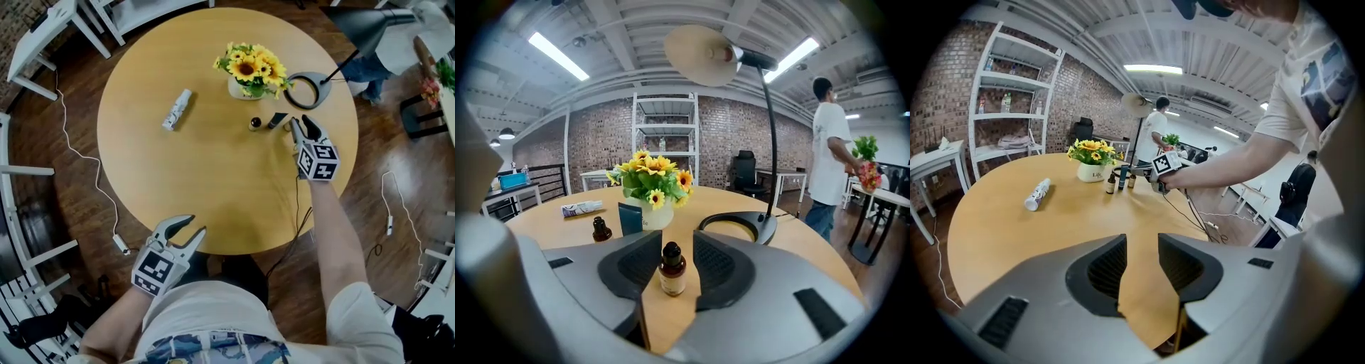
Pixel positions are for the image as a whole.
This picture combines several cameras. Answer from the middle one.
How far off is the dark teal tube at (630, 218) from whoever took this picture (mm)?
Approx. 114 millimetres.

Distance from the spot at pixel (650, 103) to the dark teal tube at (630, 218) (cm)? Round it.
Approx. 191 centimetres.

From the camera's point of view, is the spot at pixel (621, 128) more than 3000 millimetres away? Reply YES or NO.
NO.

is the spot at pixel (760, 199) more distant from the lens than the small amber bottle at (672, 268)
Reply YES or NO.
YES.

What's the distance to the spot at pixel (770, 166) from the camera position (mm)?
Approx. 2323 millimetres.

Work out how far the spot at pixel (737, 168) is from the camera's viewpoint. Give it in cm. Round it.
Approx. 197 centimetres.

